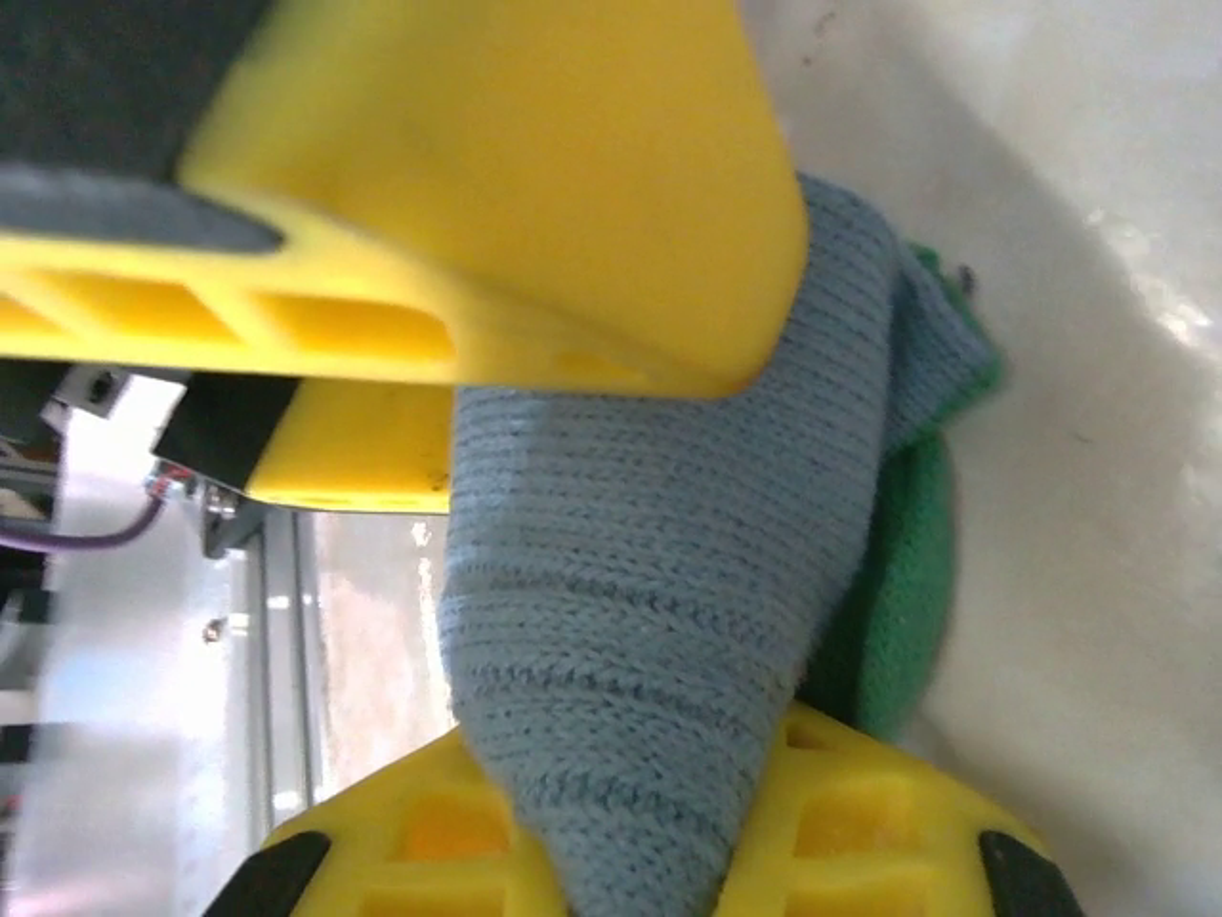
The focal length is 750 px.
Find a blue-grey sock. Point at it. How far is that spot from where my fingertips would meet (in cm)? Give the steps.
Where the fingertips would meet: at (616, 750), depth ≈ 9.3 cm
Blue-grey sock: at (652, 554), depth ≈ 6.3 cm
Ahead = object depth − fingertip depth = 6.3 − 9.3 = -3.0 cm
Right of the fingertips ≈ 0.3 cm
Down from the fingertips ≈ -2.8 cm
Straight-line distance = √(ahead² + right² + down²) = √((-3.0)² + 0.3² + (-2.8)²) = 4.1 cm
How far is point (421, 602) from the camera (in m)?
0.18
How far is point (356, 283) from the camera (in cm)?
3.3
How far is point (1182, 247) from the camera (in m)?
0.07
